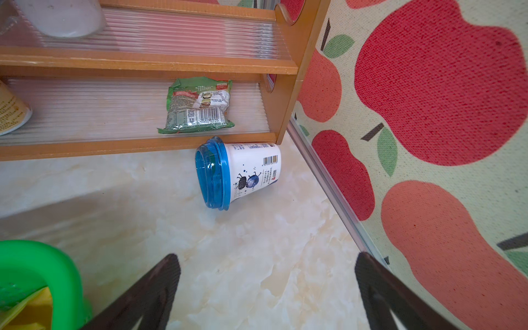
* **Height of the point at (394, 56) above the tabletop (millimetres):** 179
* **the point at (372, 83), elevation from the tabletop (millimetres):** 135
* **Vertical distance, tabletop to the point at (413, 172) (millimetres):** 90
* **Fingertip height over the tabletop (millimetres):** 179
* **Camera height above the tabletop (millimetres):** 285
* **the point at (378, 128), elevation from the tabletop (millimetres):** 94
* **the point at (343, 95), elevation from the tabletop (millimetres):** 87
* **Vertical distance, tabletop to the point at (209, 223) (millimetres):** 0
